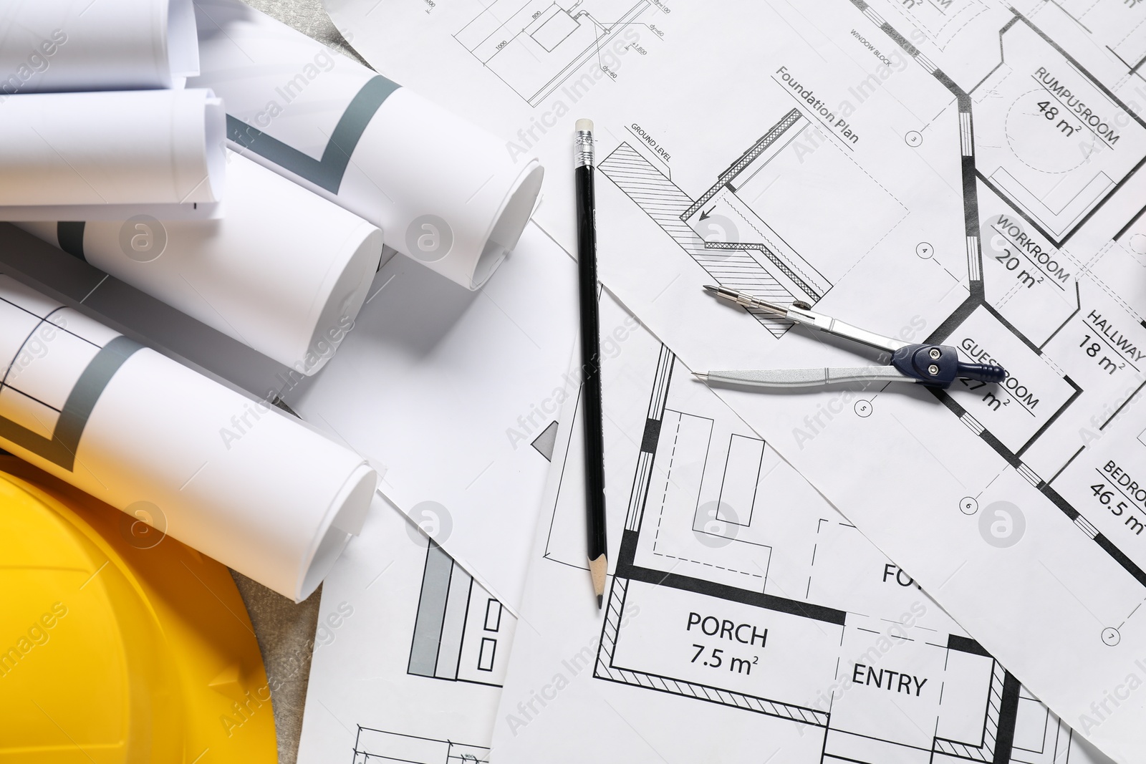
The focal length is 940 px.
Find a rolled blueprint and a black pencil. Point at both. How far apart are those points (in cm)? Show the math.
Rolled blueprint: pixel (244, 263), depth ≈ 32.0 cm
Black pencil: pixel (590, 360), depth ≈ 36.8 cm
Gap in the image plane ≈ 12.3 cm
Depth gap = 36.8 - 32.0 = 4.8 cm
Distance = √(gap in the image plane² + depth gap²) = √(12.3² + 4.8²) = 13.2 cm
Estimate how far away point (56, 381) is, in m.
0.315
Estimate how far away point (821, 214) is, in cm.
38.0
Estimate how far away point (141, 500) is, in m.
0.320
